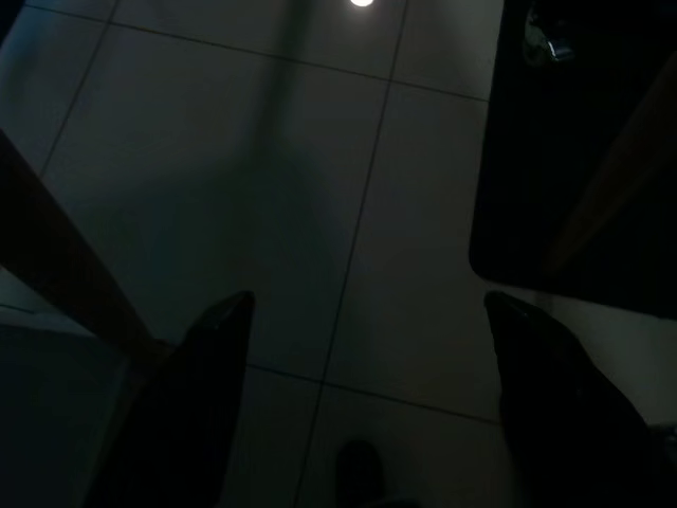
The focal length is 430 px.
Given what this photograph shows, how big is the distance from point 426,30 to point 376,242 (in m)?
0.468

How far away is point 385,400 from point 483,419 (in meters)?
0.150

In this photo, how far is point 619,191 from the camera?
440 millimetres

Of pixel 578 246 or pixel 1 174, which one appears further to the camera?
pixel 578 246

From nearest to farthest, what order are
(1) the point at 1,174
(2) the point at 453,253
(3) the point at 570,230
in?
1. (1) the point at 1,174
2. (3) the point at 570,230
3. (2) the point at 453,253

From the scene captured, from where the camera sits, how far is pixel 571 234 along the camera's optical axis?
55.6 cm

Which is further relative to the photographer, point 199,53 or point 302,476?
point 199,53

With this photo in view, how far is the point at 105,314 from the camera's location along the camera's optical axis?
40.4cm

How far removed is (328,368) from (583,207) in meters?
0.414

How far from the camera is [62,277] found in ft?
1.059

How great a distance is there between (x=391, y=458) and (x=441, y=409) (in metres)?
0.103

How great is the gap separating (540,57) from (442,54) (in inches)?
7.07

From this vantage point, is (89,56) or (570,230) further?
(89,56)

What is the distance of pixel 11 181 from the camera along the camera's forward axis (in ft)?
0.784

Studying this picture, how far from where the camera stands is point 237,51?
2.773 ft

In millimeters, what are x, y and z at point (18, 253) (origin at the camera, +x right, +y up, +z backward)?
(-206, 0, -273)

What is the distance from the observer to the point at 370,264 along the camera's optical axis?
72.0 cm

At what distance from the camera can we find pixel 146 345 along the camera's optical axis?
0.542m

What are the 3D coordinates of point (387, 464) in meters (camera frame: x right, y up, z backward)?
(0.066, -0.307, -0.625)

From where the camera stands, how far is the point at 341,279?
2.330 ft

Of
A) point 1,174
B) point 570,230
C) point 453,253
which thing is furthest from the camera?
point 453,253

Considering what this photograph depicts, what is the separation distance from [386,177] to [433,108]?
17.2 centimetres

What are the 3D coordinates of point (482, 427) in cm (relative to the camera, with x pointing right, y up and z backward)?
(21.0, -26.0, -64.3)
